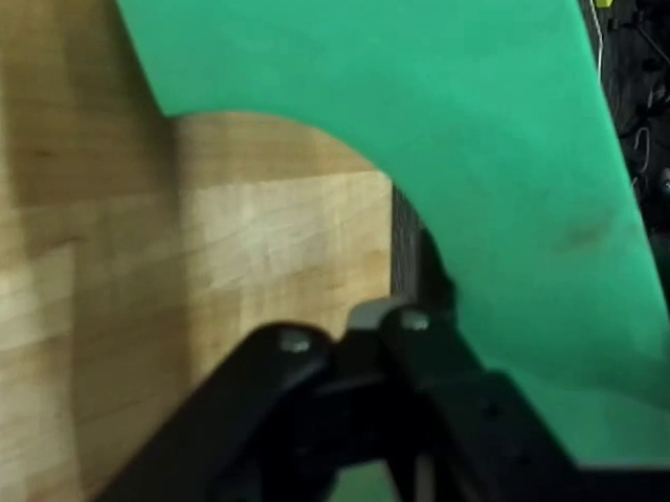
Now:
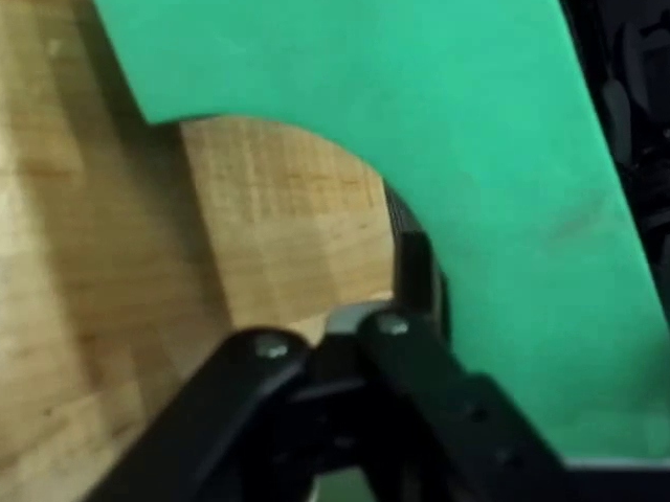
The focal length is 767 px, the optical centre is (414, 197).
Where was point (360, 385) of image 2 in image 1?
on the gripper
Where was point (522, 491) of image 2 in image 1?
on the gripper
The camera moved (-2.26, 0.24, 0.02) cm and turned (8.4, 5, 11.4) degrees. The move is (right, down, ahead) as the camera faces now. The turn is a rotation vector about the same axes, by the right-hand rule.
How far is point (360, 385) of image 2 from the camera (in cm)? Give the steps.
Same point in image 1: it moves with the camera, so can't triangulate
Depth by eye ≈ 11.5 cm
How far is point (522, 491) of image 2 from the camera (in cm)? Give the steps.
Same point in image 1: it moves with the camera, so can't triangulate
Depth by eye ≈ 8.0 cm
